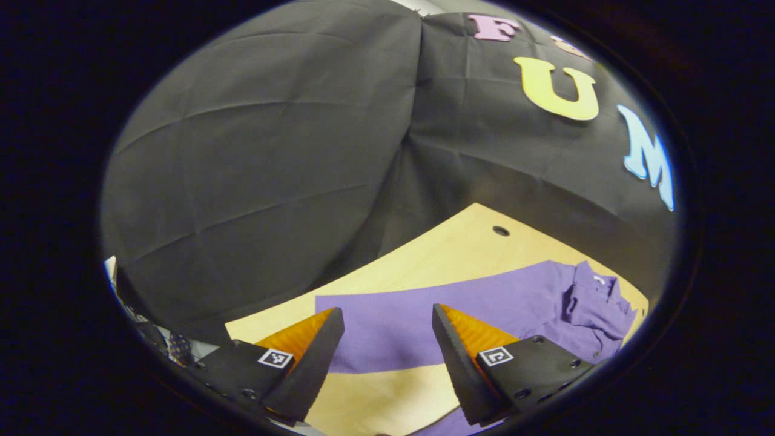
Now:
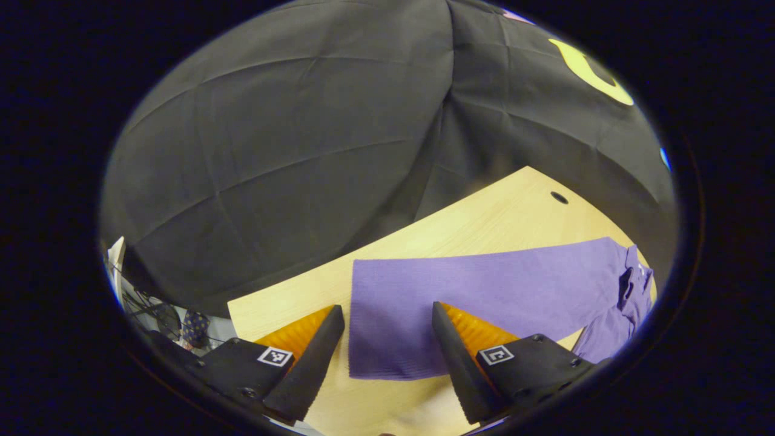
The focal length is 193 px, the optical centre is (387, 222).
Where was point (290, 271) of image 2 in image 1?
[264, 305]
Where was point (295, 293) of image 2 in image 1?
[278, 318]
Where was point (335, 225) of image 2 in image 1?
[302, 263]
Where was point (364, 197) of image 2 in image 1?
[328, 238]
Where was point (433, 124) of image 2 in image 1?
[391, 167]
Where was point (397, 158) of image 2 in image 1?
[357, 202]
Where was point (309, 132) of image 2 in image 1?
[279, 179]
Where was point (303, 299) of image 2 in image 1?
[284, 322]
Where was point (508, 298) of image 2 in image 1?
hidden
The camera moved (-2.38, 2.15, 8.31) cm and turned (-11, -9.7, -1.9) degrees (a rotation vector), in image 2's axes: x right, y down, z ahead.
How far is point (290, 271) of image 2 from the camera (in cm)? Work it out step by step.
Same point in image 1: (264, 305)
Lens distortion: too large to triangulate
Depth by eye ≈ 69.0 cm
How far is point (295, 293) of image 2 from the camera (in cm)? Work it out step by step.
Same point in image 1: (278, 318)
Lens distortion: too large to triangulate
Depth by eye ≈ 14.9 cm
